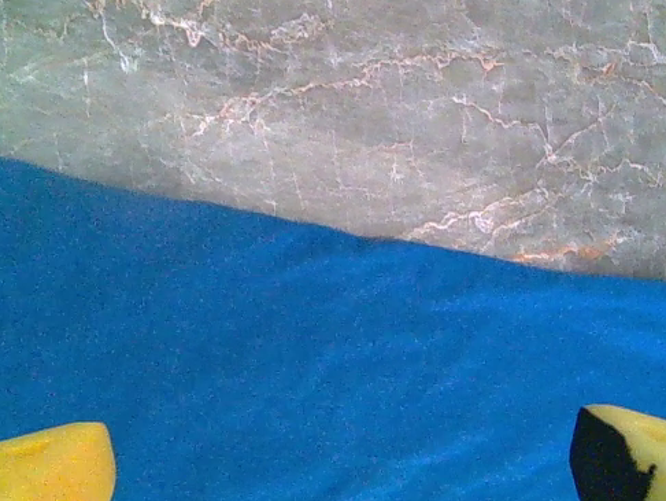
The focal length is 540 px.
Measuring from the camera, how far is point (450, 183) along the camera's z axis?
0.768ft

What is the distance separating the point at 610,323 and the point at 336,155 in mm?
165

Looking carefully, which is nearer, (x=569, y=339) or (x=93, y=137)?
(x=93, y=137)

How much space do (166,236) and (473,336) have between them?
0.14 m

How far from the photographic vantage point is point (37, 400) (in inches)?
7.39

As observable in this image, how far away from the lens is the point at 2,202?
0.577 feet

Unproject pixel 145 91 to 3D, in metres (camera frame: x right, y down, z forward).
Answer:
(-0.066, -0.056, 0.188)

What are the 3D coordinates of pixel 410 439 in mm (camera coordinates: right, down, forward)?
(34, 83, 240)

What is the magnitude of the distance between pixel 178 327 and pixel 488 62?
0.17m

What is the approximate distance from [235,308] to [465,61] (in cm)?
14.2

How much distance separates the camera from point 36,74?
17.6 centimetres

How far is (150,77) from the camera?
0.19 meters

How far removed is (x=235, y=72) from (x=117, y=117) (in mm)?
45

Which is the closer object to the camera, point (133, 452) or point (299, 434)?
point (133, 452)

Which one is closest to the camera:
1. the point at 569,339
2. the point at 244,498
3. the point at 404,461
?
the point at 244,498

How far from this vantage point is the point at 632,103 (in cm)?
26.3

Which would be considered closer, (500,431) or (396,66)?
(396,66)

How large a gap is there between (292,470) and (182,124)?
0.14 meters

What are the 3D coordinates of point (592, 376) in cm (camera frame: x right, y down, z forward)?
(13.0, 6.3, 27.0)

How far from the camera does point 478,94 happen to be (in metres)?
0.23

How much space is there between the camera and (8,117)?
175 mm

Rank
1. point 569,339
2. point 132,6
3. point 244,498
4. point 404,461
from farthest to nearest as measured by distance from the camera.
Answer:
point 569,339, point 404,461, point 244,498, point 132,6

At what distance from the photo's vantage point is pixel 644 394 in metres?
0.28
